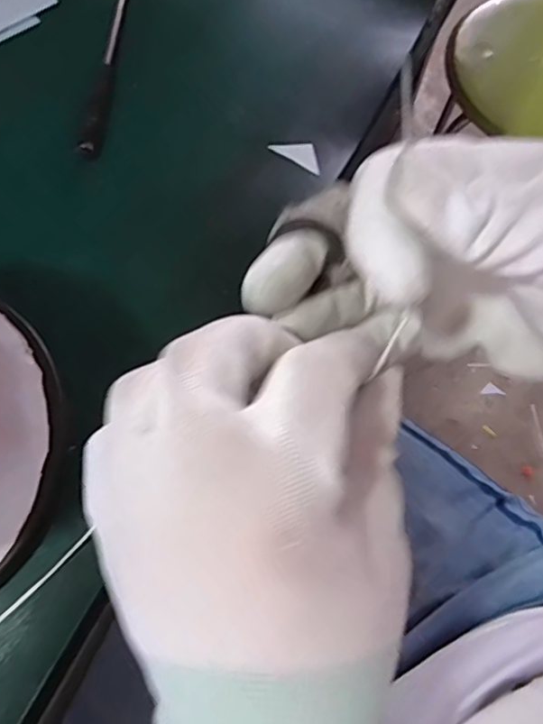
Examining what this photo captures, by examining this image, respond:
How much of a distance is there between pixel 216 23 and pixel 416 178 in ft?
1.19

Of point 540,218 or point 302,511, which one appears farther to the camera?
point 540,218

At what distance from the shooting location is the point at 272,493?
132mm

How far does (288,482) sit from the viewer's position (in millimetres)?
134

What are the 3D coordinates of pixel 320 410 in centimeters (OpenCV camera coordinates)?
(1.2, 1.3, 14.3)

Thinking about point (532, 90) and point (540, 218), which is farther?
point (532, 90)

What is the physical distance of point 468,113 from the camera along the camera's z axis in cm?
86.8

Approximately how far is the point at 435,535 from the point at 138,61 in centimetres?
41.7

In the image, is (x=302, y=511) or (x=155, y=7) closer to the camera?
(x=302, y=511)

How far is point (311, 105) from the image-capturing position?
0.41 m

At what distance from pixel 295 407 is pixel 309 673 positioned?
0.07 meters

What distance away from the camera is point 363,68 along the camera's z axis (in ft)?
1.38

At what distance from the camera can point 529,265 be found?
0.17 meters

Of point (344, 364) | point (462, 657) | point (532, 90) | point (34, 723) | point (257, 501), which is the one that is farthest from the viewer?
point (532, 90)

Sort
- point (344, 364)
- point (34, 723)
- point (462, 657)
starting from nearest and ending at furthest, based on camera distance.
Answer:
point (344, 364), point (34, 723), point (462, 657)

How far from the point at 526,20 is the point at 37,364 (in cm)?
94.4

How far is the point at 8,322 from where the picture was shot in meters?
0.31

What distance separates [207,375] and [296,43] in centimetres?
37.1

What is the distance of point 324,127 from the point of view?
15.56 inches

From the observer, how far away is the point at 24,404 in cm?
29.4

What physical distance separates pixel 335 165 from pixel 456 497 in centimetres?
28.6

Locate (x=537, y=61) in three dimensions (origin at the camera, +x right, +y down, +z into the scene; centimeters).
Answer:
(40.7, -45.9, 89.2)

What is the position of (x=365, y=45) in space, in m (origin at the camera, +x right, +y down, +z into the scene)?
(0.070, -0.234, 0.430)
